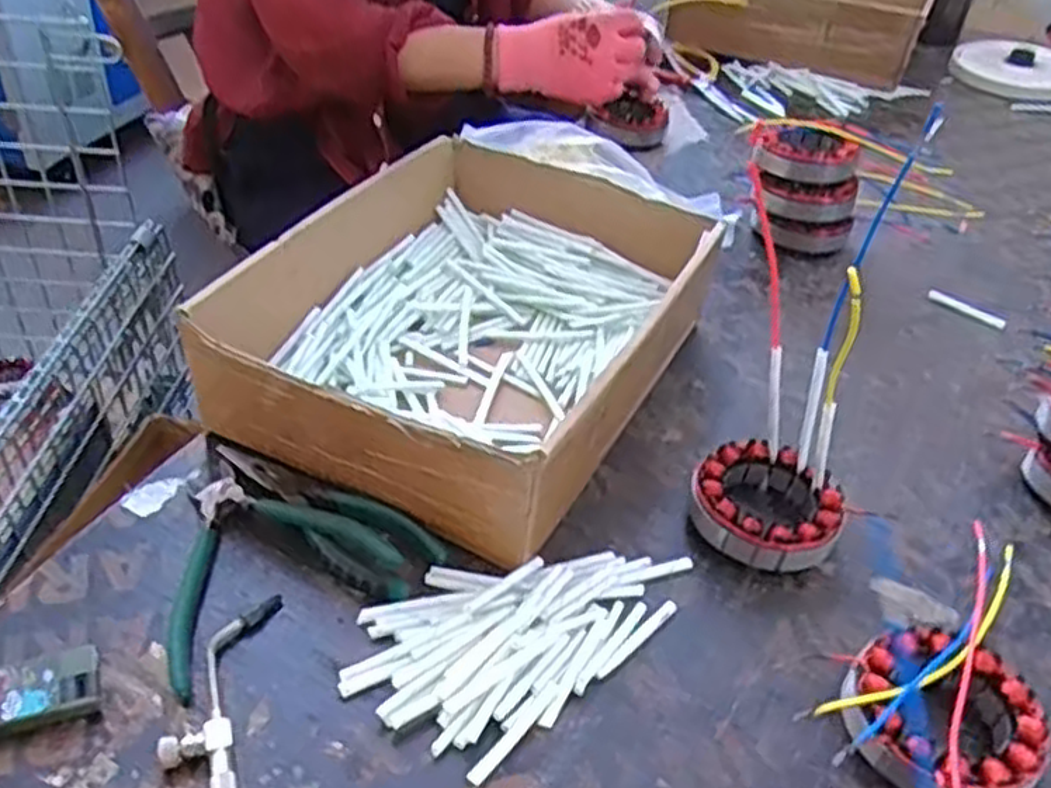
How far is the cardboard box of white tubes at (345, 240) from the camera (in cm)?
61.3
